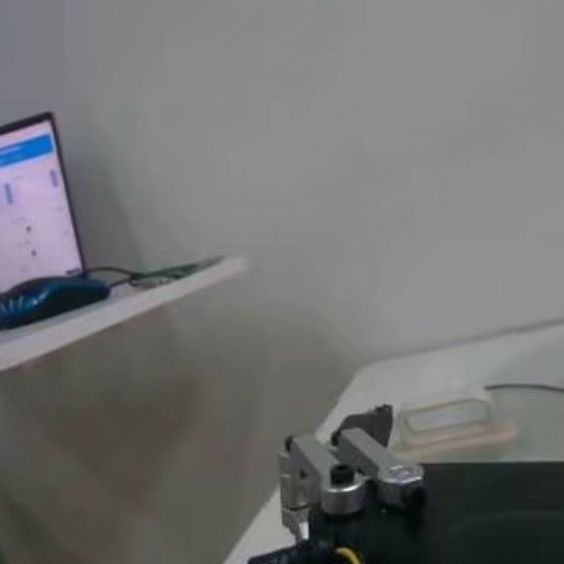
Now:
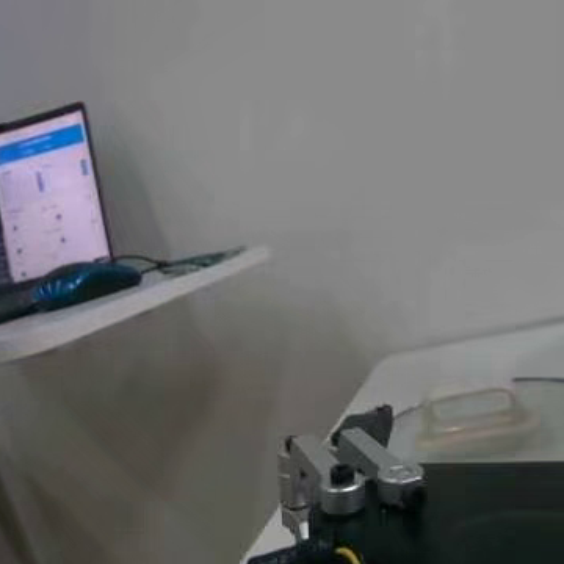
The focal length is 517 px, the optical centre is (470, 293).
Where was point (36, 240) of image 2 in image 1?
[6, 253]
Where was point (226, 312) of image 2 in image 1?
[204, 323]
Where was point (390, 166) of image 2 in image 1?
[368, 173]
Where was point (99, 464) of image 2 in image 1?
[76, 480]
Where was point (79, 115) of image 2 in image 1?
[47, 125]
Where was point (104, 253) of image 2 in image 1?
[76, 265]
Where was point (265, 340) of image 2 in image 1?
[244, 350]
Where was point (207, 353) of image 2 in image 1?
[185, 364]
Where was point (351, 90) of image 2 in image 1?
[327, 96]
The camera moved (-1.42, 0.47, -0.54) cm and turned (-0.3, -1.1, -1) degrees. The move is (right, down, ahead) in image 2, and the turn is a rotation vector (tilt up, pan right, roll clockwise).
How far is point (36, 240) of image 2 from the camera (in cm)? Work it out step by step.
Same point in image 1: (6, 253)
Lens distortion: too large to triangulate
Depth by eye ≈ 73.5 cm
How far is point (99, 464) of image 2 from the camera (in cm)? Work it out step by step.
Same point in image 1: (76, 480)
Lens distortion: small
Corrected for the turn = (76, 480) rotated by (0.3, 1.1, 1) degrees = (89, 468)
Shift in x = 89 - 99 = -10 px
Pixels from centre = 89 - 470 = -381 px
Depth = (focal length · move right - pixels from centre · move ahead) / shift = (517 · (-1.42) - (-381) · (-0.54)) / (-10) = (-734.14 - 205.74) / (-10) = -939.88 / (-10) = 94.0 cm
